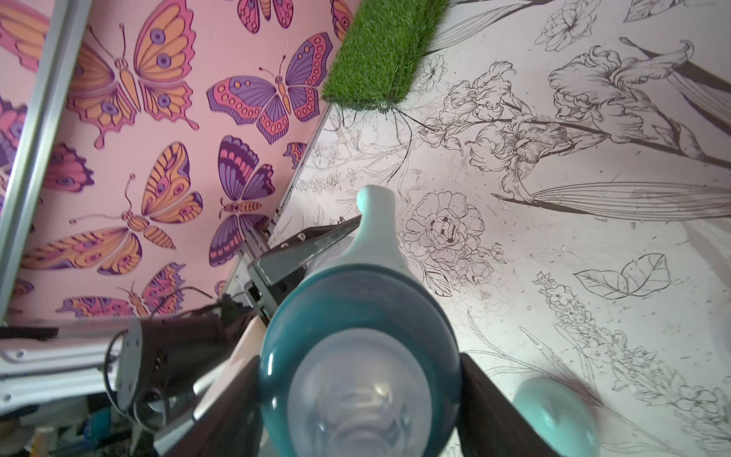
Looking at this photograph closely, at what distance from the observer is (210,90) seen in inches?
19.52

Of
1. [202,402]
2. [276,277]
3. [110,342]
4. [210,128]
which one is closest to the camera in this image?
[202,402]

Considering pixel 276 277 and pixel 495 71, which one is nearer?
pixel 276 277

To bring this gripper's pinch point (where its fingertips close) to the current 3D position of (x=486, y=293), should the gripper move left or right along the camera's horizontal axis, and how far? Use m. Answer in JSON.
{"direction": "right", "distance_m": 0.156}

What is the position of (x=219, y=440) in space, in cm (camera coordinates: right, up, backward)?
(-3.6, -5.2, -6.6)

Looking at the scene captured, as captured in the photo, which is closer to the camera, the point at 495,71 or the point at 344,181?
the point at 495,71

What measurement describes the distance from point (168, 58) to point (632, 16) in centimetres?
64.2

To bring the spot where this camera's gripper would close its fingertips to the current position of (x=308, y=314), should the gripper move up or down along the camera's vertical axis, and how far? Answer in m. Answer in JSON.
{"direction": "up", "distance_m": 0.026}

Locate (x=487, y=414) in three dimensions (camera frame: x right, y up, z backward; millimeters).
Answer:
(36, -50, -72)

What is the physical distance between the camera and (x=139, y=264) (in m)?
0.570

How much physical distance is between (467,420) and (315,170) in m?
0.532

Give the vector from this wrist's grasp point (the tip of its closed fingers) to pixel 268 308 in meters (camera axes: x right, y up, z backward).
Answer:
(-0.065, -0.006, -0.088)

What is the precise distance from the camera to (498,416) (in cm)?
6.7

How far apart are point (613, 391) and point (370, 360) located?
303 millimetres

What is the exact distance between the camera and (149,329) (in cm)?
18.4

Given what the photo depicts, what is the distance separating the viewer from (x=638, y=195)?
0.812 feet

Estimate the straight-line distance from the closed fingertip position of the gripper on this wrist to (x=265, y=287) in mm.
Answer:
108

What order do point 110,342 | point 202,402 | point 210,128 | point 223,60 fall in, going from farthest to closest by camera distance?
point 210,128 > point 223,60 > point 110,342 > point 202,402

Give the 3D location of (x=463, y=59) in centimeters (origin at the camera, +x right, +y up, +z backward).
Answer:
(15.9, 23.2, -38.9)

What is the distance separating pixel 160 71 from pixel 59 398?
1.469 ft

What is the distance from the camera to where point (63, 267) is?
488 millimetres

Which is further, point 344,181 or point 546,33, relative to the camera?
point 344,181

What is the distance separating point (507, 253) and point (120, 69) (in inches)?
24.71

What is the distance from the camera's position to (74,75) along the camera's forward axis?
15.19 inches

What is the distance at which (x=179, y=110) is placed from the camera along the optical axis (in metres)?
0.481

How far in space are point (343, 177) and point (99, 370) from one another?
404 millimetres

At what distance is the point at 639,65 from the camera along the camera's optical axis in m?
0.264
